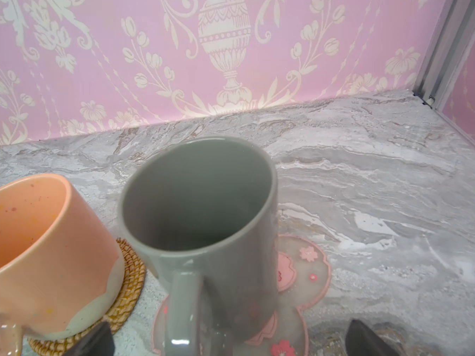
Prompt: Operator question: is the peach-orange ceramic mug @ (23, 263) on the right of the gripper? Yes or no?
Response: No

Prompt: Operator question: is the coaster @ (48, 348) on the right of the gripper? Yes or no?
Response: No

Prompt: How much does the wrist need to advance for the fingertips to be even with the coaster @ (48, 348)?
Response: 2.3 inches

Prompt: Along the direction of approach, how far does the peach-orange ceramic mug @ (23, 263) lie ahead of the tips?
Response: 1.6 inches

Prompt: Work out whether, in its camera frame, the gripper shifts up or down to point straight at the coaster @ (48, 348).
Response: Down

